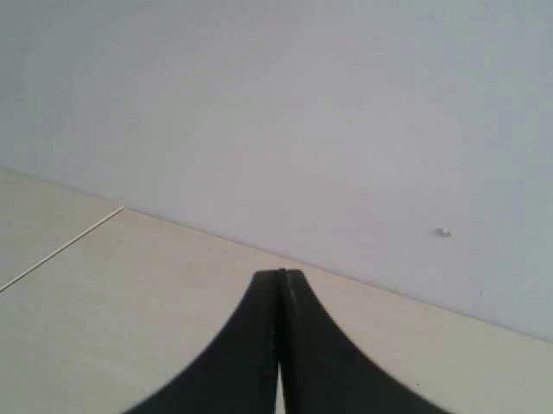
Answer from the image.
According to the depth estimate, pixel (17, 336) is 43.4 cm from the camera.
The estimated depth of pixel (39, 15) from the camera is 61.9 cm.
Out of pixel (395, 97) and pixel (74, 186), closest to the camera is pixel (395, 97).
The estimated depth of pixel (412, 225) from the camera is 62.3 cm.
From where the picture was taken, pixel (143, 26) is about 59.3 cm away.
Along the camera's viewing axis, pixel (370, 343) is 54.7 cm out.
